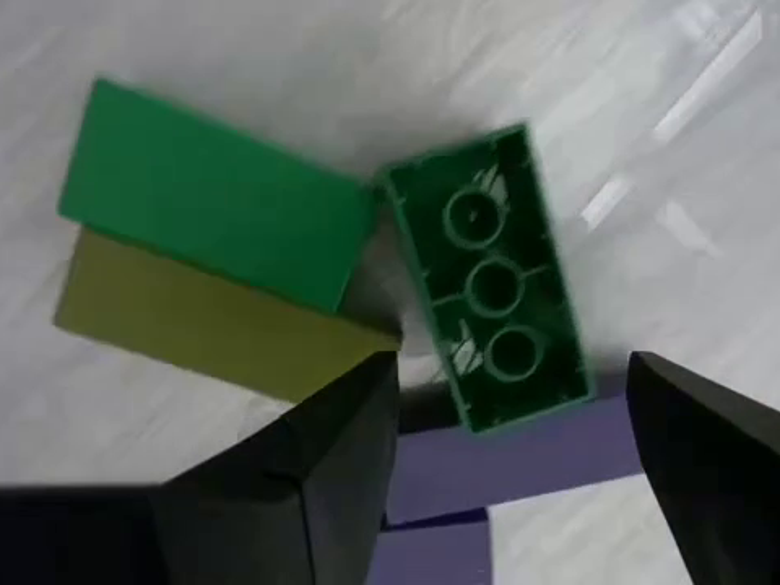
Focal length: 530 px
Input: In pixel coordinates with the origin at the top-left and y increasing downward, which has the smaller y value: the green block at (182, 187) or the purple block at (431, 551)?
Output: the green block
Input: In a photo editor, should I drag the green block at (182, 187) right or left to bring it horizontally closer to the purple block at (431, 551)?
Output: right
Input: If a person described the purple block at (431, 551) as being to the left of the green block at (182, 187) here, did they get it right?
Output: no
Input: Tearing strips off a print of this image starting at its top, which of the purple block at (431, 551) or the green block at (182, 187) is torn away first?
Output: the green block
